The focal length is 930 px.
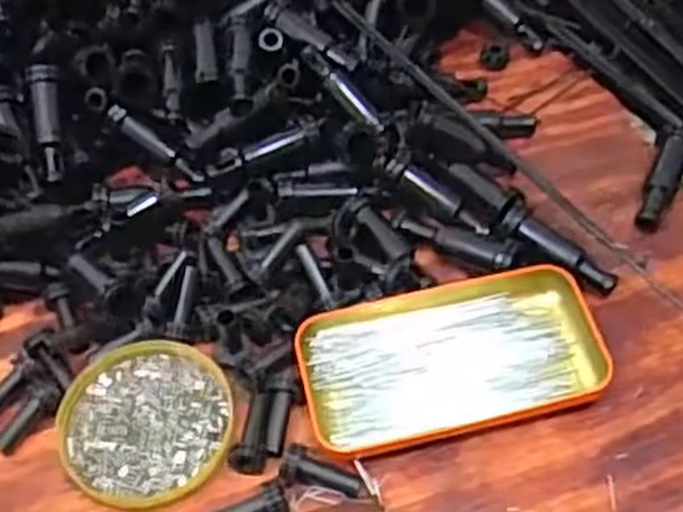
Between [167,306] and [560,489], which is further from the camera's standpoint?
[167,306]

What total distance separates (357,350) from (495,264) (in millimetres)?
85

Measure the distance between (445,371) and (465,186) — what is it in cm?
11.7

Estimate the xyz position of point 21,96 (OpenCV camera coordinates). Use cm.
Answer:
(-18.0, -9.0, 52.7)

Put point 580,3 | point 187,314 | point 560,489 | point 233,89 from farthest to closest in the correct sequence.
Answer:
point 580,3
point 233,89
point 187,314
point 560,489

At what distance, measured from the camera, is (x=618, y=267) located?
0.496m

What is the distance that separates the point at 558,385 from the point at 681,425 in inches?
2.35

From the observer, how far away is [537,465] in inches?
17.14

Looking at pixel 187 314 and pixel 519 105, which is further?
pixel 519 105

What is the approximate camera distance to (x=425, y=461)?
440 millimetres

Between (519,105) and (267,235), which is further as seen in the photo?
(519,105)

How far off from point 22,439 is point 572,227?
12.08 inches

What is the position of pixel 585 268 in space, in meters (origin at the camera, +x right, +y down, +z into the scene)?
(0.128, 0.007, 0.488)

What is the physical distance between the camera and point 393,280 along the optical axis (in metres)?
0.480

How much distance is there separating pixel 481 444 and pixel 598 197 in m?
0.173

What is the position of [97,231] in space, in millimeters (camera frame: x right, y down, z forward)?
(-136, -13, 519)

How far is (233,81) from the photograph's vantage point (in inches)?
20.96

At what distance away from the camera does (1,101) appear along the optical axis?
1.698 feet

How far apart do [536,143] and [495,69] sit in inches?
2.63

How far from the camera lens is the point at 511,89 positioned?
1.935 ft

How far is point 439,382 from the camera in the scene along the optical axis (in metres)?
0.463

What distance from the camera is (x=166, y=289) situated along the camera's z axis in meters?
0.490

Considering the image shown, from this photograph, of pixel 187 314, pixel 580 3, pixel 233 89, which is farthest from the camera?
pixel 580 3
